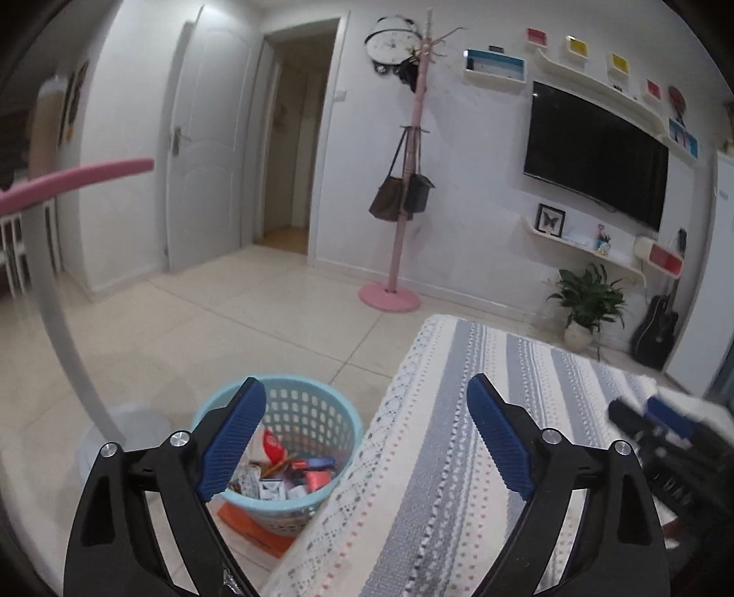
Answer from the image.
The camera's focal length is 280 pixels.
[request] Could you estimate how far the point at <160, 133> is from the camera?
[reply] 1.19 m.
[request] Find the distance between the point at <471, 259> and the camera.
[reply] 1.66 m.
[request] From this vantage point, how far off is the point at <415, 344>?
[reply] 0.54 m.
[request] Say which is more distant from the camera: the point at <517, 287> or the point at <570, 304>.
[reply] The point at <517, 287>.
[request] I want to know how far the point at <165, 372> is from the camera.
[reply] 0.84 m.
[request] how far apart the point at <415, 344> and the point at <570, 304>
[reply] 1.29 m.
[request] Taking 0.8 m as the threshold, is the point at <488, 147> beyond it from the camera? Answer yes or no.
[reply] Yes.
